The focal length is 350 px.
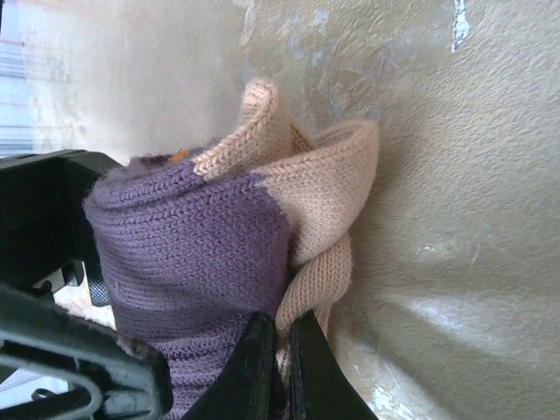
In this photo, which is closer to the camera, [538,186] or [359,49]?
[538,186]

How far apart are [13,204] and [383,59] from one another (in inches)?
4.86

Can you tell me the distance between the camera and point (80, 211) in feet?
0.437

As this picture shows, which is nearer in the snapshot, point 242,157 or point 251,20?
point 242,157

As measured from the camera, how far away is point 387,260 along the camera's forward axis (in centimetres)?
8.7

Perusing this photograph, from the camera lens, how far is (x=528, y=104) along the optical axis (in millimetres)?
62

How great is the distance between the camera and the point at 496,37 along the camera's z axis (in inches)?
2.53

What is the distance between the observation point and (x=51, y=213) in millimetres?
129

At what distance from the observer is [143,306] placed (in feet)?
0.273

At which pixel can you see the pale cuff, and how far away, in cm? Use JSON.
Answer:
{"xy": [329, 175], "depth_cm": 6.8}

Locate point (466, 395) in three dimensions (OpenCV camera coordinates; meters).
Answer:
(0.042, 0.042, 0.076)

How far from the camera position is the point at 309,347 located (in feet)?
0.220

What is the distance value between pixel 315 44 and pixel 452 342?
83mm

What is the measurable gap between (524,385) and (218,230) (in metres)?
0.068

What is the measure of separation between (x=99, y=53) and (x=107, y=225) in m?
0.204

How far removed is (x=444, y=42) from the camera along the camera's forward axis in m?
0.071

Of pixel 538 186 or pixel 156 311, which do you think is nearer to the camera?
pixel 538 186

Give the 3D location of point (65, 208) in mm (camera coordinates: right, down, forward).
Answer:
(-84, 0, 135)
